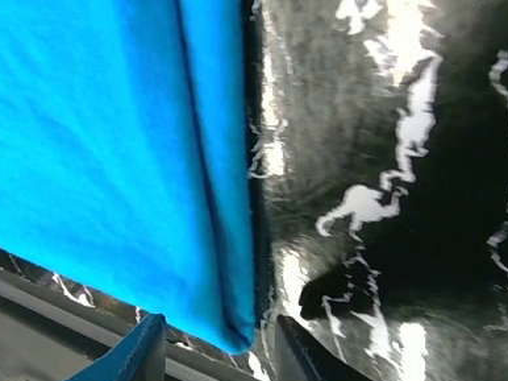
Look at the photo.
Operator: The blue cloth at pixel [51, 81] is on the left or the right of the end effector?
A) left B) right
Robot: A
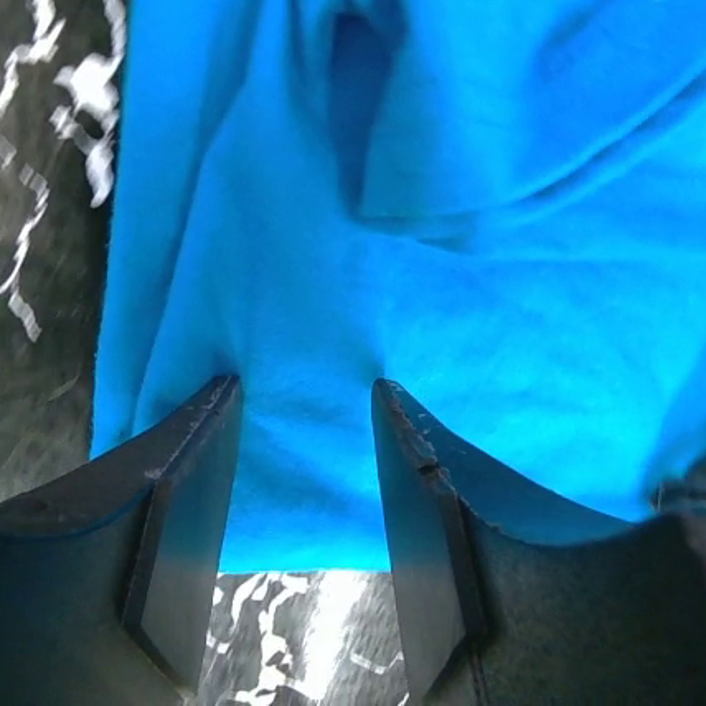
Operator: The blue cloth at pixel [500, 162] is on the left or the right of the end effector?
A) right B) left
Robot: A
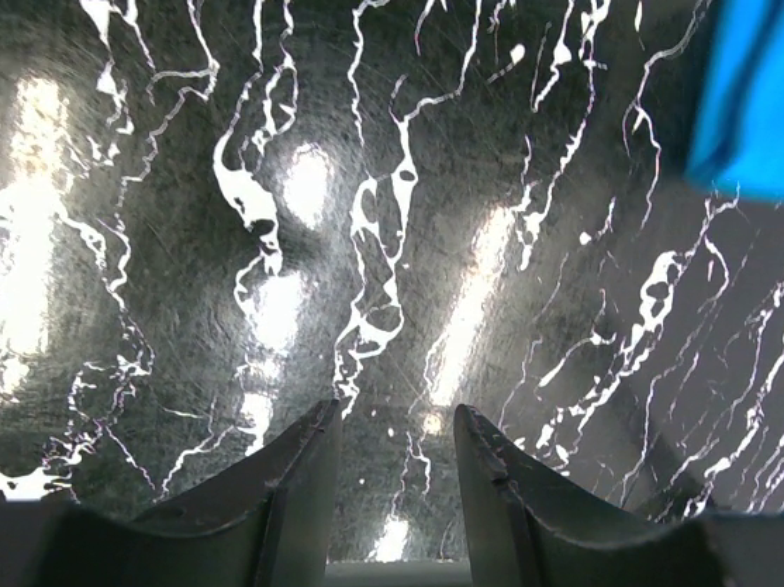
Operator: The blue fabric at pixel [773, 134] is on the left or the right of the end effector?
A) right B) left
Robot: A
